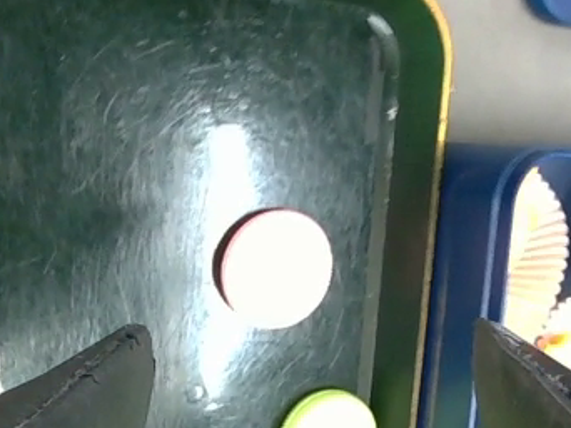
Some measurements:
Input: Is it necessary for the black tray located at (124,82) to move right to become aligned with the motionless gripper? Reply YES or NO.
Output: YES.
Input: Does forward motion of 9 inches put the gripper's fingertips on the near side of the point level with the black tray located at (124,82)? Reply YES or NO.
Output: NO.
